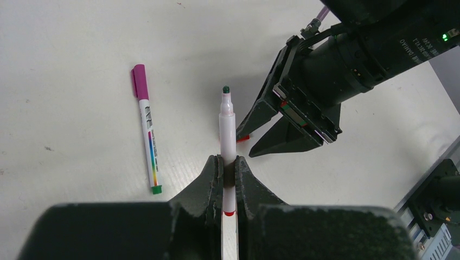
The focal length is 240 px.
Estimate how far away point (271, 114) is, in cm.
22.0
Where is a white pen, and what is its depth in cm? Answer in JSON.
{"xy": [227, 128], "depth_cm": 12.8}
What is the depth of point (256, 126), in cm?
24.0
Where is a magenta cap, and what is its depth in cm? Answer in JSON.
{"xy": [139, 79], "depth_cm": 25.1}
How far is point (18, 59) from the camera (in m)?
0.22
